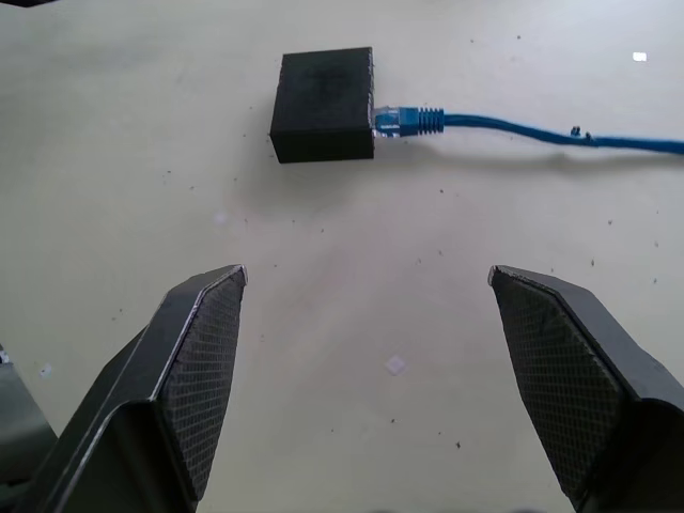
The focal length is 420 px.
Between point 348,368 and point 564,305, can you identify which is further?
point 348,368

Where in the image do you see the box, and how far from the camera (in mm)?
(325, 104), 193 mm

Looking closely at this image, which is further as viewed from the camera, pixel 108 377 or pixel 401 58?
pixel 401 58

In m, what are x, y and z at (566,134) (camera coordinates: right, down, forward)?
(0.103, -0.055, 0.187)

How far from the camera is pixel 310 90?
19.8cm

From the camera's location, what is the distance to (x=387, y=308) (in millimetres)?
155

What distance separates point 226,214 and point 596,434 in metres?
0.162

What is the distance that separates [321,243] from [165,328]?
0.111 m

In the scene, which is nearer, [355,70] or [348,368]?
[348,368]

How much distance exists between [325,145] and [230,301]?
4.65 inches

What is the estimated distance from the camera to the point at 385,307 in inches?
6.11

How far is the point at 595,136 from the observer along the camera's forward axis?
178 millimetres

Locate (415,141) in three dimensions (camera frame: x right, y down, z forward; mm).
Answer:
(37, -54, 198)

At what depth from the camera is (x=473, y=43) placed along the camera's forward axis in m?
0.226

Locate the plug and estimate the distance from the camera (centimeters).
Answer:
(403, 118), 18.9 centimeters

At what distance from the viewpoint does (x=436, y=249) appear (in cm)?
16.7

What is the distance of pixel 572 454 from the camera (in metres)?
0.069

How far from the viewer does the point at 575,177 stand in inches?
6.89

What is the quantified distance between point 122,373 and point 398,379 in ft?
0.309
